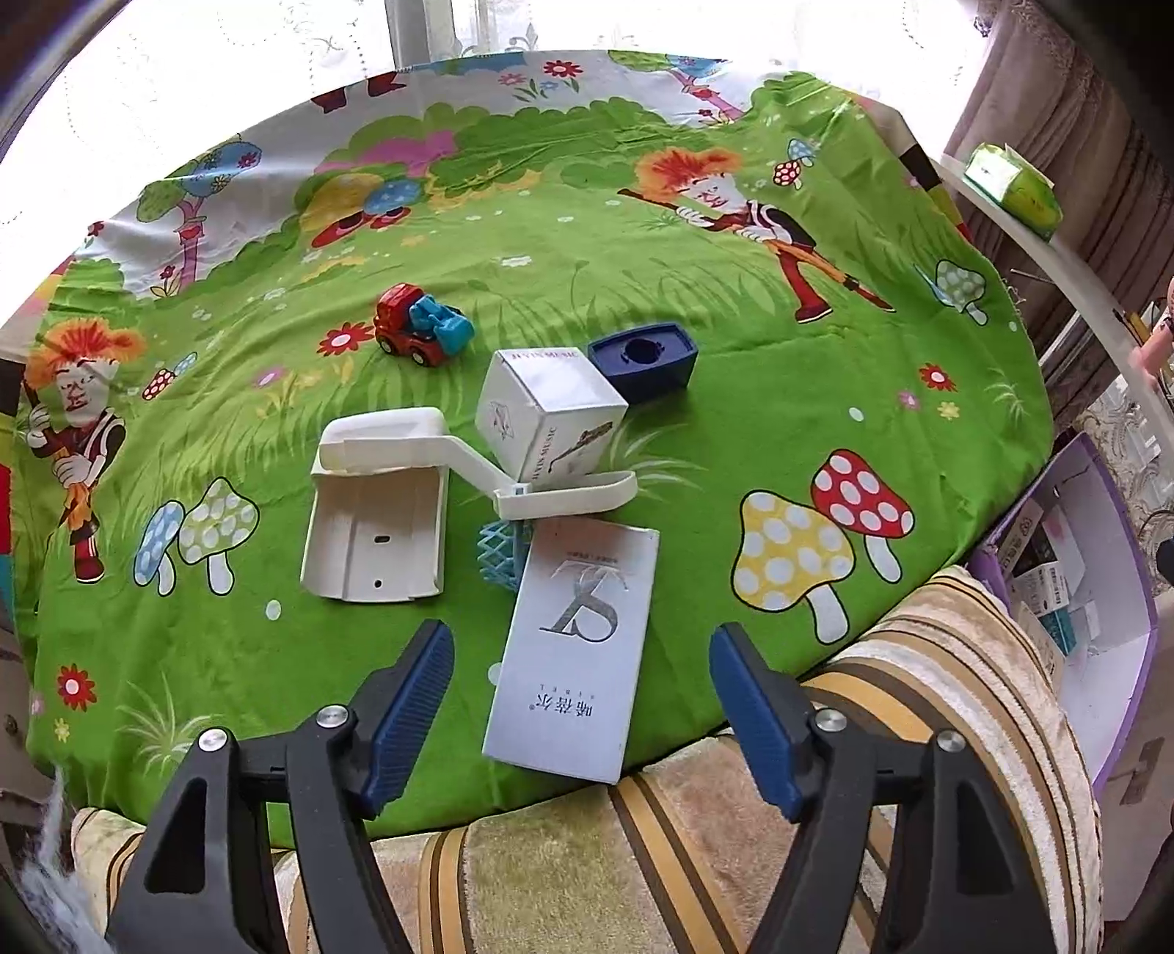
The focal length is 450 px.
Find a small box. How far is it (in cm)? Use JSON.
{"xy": [548, 412], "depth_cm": 15.0}
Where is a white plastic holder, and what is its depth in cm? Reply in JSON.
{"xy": [381, 468], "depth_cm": 16.5}
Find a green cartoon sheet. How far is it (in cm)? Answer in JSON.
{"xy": [862, 412], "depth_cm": 22.0}
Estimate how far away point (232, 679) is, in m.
0.152
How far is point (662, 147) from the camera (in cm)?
34.6
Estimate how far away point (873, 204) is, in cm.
28.1
